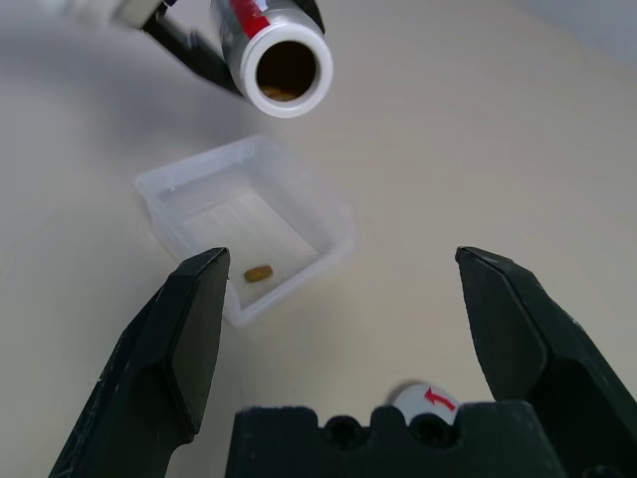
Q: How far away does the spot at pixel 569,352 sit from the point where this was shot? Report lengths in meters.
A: Maybe 0.075 meters.
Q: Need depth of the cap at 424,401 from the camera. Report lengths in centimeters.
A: That's 21.9 centimeters.
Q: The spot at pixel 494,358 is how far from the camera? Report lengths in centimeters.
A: I'd say 9.8 centimeters.
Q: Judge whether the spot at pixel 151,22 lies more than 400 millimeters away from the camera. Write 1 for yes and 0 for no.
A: 0
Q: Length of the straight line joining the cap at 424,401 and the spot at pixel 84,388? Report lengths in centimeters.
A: 18.0 centimeters or so.
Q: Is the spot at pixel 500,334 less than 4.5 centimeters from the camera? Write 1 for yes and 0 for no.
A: 0
